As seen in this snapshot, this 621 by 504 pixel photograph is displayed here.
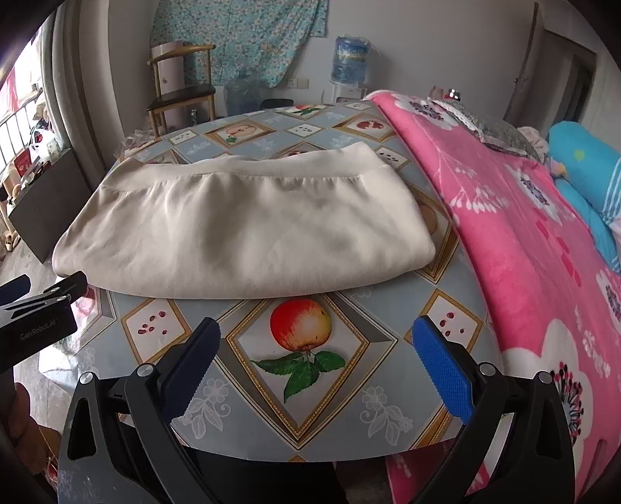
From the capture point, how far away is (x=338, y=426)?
0.157 m

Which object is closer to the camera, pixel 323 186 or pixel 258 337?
pixel 258 337

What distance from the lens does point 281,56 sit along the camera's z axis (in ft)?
4.344

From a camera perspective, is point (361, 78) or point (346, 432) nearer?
point (346, 432)

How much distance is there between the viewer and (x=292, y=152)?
40.3 cm

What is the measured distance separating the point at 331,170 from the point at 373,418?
0.307 m

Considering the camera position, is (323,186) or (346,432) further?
(323,186)

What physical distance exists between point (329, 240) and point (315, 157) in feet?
0.544

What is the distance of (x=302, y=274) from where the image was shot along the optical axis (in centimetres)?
21.5

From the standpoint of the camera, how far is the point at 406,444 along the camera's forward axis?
14.7cm

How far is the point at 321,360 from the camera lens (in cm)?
19.3

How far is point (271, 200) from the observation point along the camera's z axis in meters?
0.269

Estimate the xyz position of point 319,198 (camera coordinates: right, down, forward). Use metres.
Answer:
(0.005, -0.069, 0.287)

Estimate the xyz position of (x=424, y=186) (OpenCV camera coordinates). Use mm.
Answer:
(191, -120, 379)

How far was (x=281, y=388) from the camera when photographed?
0.172 meters

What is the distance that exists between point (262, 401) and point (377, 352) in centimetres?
11.2

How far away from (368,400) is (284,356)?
83mm
